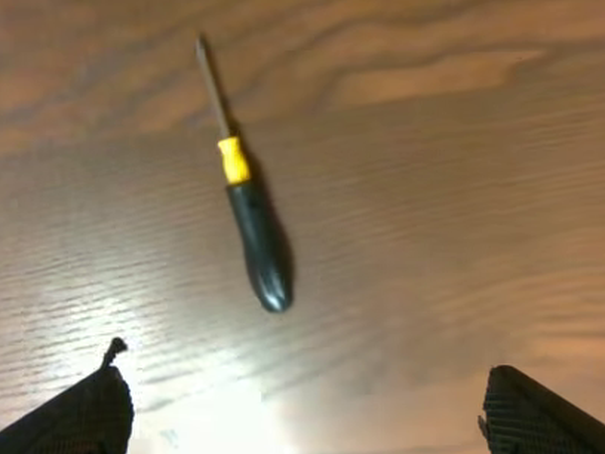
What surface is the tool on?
It is lying on a brown wooden surface with visible grain.
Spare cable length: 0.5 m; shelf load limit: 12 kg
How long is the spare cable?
0.5 m
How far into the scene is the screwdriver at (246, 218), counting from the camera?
256 mm.
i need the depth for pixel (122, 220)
265 mm.
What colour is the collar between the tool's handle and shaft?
Yellow
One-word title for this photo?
Screwdriver
